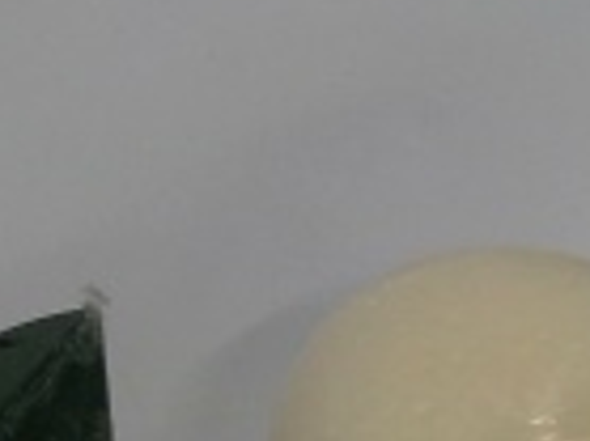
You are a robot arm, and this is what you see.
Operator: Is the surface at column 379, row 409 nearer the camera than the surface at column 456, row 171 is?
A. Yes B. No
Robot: A
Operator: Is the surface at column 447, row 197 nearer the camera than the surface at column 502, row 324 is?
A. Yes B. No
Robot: B
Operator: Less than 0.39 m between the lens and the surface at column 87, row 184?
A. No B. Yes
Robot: B
